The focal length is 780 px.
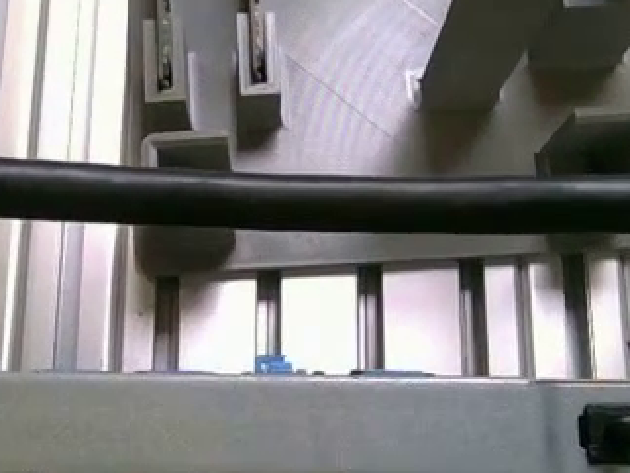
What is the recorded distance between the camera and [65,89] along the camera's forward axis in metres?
0.321

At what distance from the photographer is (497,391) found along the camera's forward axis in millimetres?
123

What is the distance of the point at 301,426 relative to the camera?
11.9 centimetres

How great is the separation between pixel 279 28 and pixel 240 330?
0.420ft

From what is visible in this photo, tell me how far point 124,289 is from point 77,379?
18.3 centimetres

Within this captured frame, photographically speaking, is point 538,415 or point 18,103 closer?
point 538,415

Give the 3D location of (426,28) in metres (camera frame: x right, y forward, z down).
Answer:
(0.045, 0.338, -0.084)

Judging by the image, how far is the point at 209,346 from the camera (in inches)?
11.51

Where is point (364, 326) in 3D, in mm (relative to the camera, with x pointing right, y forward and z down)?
(19, 302, 35)

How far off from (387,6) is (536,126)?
79 millimetres

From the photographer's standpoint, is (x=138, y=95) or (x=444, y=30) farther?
(x=138, y=95)

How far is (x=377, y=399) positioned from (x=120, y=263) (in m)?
0.200

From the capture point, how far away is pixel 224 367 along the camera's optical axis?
0.290m

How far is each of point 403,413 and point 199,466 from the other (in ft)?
0.108

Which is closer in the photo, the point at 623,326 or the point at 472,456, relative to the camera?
the point at 472,456

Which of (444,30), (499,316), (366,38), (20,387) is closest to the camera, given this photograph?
(20,387)

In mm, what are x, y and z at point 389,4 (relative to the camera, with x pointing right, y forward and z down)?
(30, 341, -95)

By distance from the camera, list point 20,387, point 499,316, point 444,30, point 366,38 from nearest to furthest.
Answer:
point 20,387 → point 444,30 → point 499,316 → point 366,38

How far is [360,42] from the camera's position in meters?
0.334

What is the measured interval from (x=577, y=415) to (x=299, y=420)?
0.144 ft

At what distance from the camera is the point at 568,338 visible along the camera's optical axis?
30.7 cm

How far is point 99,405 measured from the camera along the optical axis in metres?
0.117

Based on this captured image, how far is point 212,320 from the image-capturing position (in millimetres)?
296
